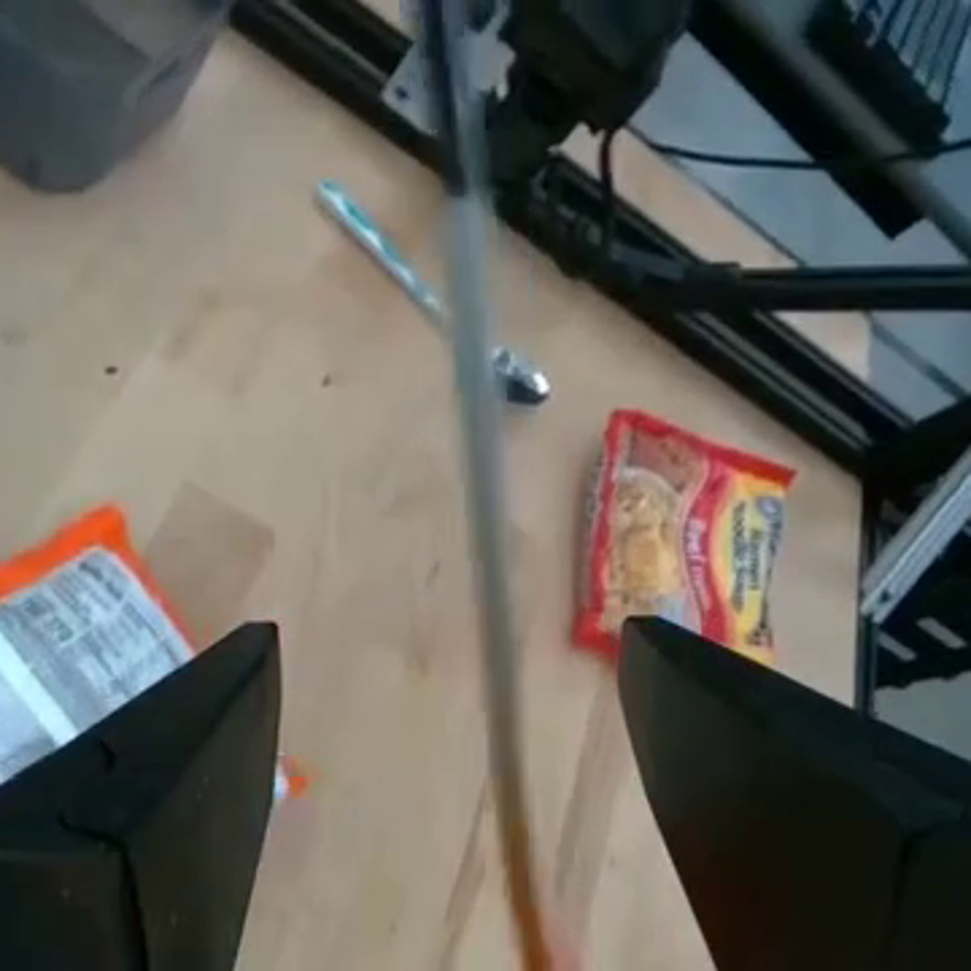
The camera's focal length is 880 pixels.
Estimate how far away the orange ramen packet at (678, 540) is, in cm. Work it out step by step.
Physical span ≈ 10.8 cm
Edge pixels: (588, 530), (776, 551)
Span in pixels = √((776 − 588)² + (551 − 530)²) = 189 px
Distance from the camera = focal length × physical span ÷ span in pixels = 880 × 10.8 ÷ 189 = 50.3 cm
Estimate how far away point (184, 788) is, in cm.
6.9
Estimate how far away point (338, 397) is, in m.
0.452
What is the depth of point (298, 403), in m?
0.440
